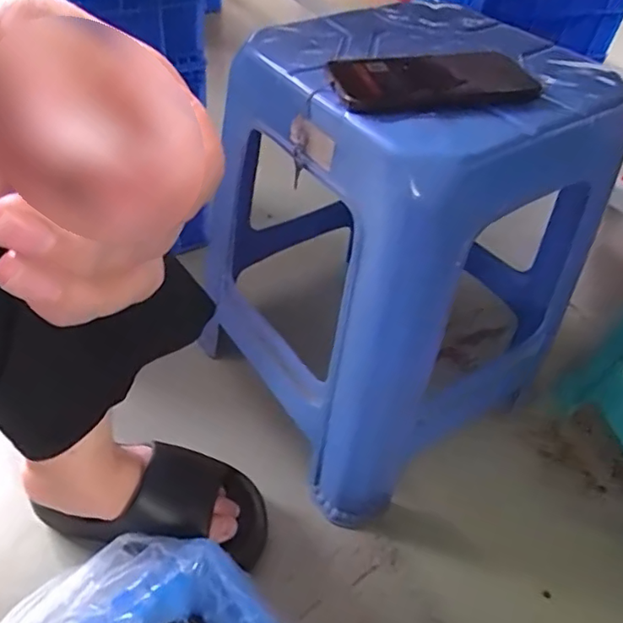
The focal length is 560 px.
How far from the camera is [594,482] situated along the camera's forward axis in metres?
0.70

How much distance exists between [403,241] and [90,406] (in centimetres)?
28.9

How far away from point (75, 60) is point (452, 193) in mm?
305

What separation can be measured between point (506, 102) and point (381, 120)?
0.10m

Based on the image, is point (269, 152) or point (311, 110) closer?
point (311, 110)

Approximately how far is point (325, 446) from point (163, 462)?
0.17 m

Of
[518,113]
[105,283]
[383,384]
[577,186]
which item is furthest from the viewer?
[383,384]

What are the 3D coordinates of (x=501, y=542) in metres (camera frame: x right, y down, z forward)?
(0.213, 0.259, 0.650)

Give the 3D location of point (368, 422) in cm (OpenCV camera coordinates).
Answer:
(5.9, 11.5, 59.0)

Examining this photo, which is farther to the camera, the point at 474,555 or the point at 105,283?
the point at 474,555

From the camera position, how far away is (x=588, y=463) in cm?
72.3

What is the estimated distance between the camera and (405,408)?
0.57 meters

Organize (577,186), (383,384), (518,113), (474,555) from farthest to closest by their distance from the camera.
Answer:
(474,555)
(383,384)
(577,186)
(518,113)

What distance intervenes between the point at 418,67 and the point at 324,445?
38.5 centimetres

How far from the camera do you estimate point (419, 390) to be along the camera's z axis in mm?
555

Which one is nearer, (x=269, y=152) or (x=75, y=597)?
(x=75, y=597)

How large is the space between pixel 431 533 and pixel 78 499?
1.250 feet

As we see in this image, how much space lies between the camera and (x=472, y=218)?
1.362ft

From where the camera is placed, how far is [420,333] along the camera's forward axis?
51.7 cm

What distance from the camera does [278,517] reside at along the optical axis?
2.095ft

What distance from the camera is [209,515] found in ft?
1.87

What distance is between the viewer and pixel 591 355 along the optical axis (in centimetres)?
74.5

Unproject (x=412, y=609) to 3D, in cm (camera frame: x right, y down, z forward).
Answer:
(10.3, 30.6, 59.2)
